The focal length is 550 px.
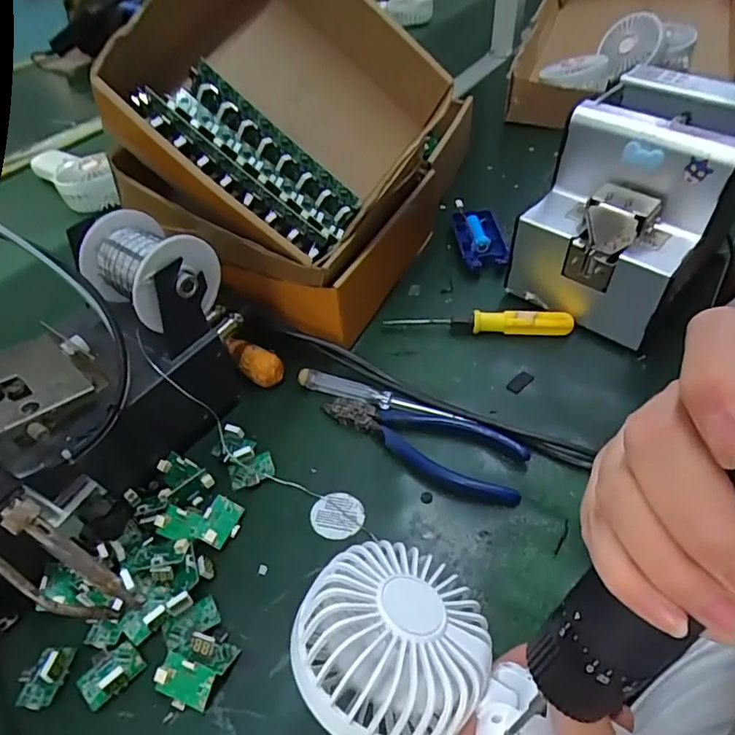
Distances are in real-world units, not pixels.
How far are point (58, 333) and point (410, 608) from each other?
0.278 m

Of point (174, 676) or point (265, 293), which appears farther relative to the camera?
point (265, 293)

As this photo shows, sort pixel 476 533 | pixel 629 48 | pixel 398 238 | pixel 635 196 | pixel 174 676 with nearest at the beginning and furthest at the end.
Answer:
pixel 174 676 < pixel 476 533 < pixel 635 196 < pixel 398 238 < pixel 629 48

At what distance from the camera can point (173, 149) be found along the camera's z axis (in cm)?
37.2

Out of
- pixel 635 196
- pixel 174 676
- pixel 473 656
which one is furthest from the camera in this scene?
pixel 635 196

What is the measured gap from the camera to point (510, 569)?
32.9 centimetres

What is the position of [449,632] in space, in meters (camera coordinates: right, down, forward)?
(0.036, 0.117, 0.242)

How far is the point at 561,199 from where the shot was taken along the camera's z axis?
450mm

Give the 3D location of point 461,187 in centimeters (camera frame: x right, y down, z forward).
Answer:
(10.6, -20.3, 61.7)

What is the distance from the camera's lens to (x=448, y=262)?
21.10 inches

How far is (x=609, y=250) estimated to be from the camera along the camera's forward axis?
0.411 metres

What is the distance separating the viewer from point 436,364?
0.446m

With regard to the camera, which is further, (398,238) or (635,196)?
(398,238)

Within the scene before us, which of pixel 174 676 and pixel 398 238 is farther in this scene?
pixel 398 238

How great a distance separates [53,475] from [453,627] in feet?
0.798

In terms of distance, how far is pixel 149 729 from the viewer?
28.3 cm

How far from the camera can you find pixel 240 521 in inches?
13.94

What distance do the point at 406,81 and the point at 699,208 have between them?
0.250 metres

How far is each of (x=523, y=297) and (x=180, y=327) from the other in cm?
29.1

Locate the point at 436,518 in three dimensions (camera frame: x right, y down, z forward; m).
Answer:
(0.045, 0.098, 0.356)

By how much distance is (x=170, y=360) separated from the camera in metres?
0.363

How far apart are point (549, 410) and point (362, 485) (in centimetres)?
15.0

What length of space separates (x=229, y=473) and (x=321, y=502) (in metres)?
0.070
